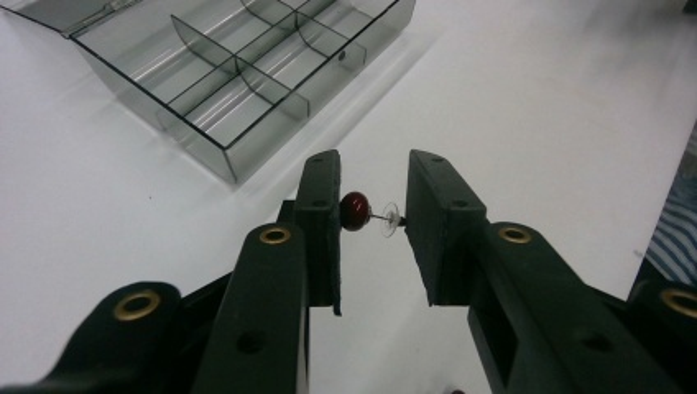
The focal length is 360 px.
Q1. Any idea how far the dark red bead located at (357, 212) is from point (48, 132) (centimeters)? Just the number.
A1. 22.9

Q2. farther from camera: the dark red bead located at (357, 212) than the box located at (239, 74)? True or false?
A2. false

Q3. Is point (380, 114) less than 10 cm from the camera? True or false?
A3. false

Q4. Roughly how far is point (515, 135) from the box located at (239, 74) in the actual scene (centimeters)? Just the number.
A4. 19.1

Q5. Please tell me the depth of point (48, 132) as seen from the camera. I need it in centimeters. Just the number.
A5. 22.2

